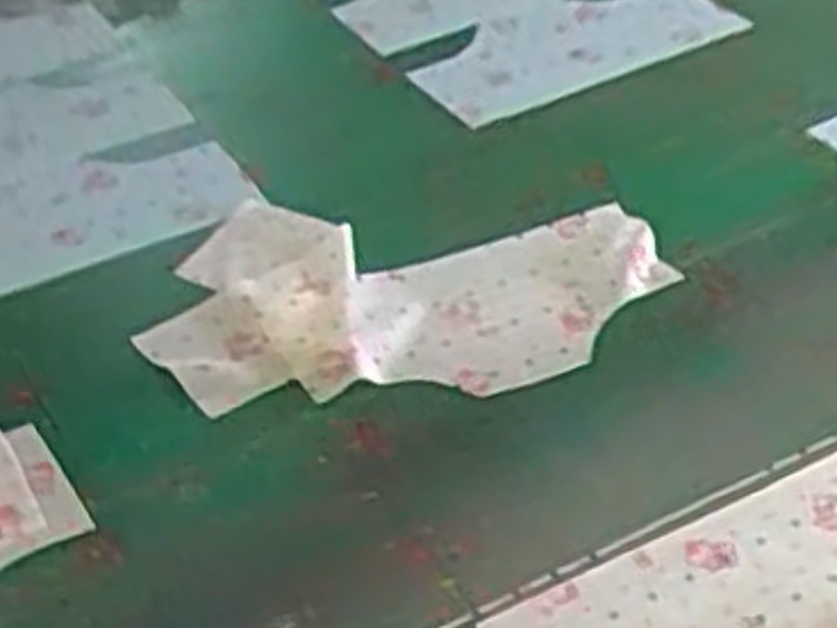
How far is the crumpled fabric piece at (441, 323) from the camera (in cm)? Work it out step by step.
Edges: (153, 326), (674, 285)
True span ≈ 41.3 cm
Span in the image = √((674 - 153)² + (326 - 285)²) = 523 px
Focal length ≈ 1360 px
Distance = focal length · true span / span in the image = 1360 · 41.3 / 523 = 107.4 cm
